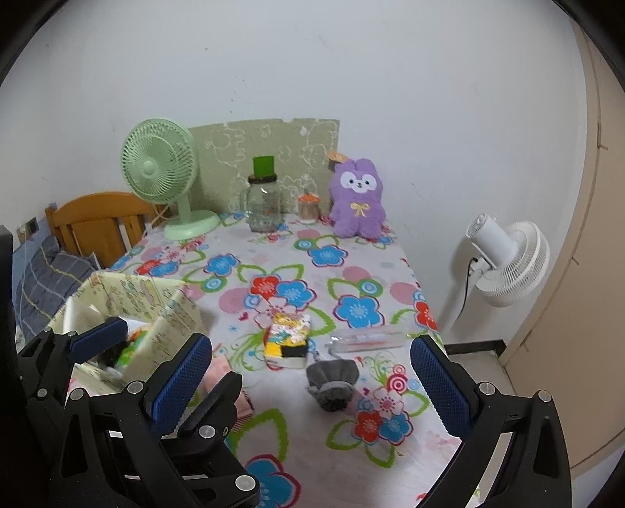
1. If the arm must approach the white floor fan from the side without crossing over the grey drawstring pouch in the image, should it come from the right or left?
Right
2. If the arm swaps the places of the white floor fan and the yellow cartoon packet near x=289, y=336, which way does the yellow cartoon packet near x=289, y=336 travel in the image, right or left?
Right
3. In a depth visualization where nearer surfaces are drawn brighter, which would appear brighter, the grey drawstring pouch or the purple plush?
The grey drawstring pouch
4. Would a student be correct in claiming the camera is closer to the purple plush than to the grey drawstring pouch?
No
